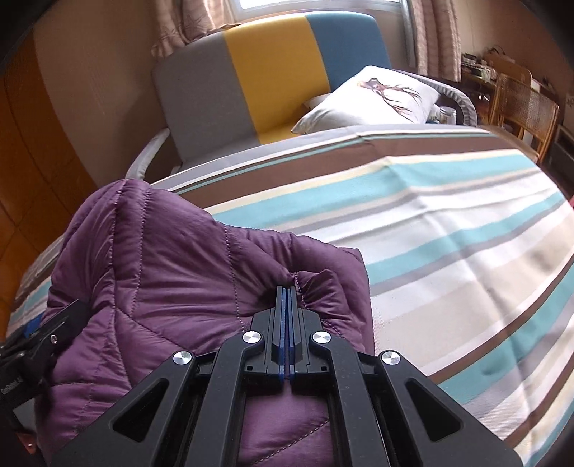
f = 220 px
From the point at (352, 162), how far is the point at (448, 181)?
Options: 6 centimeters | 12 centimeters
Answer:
12 centimeters
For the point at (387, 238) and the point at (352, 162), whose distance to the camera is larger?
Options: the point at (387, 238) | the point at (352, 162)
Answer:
the point at (352, 162)
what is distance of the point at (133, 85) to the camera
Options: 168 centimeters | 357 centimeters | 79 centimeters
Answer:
79 centimeters
